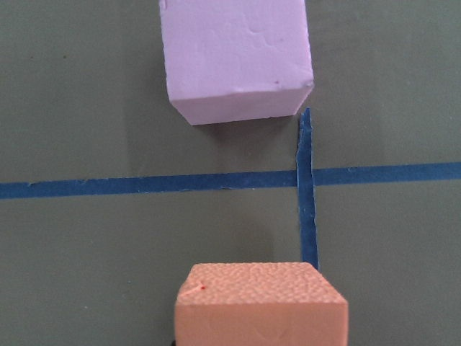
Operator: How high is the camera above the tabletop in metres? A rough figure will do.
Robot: 0.20 m
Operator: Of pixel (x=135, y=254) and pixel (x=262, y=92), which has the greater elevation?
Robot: pixel (x=262, y=92)
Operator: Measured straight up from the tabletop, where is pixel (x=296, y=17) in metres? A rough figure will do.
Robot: 0.06 m
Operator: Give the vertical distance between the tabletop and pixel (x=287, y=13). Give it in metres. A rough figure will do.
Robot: 0.06 m
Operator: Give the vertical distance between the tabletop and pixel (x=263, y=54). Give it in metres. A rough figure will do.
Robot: 0.06 m
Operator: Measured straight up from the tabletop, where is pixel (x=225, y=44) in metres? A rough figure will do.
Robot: 0.06 m
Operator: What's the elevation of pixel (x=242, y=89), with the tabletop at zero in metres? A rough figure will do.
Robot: 0.06 m
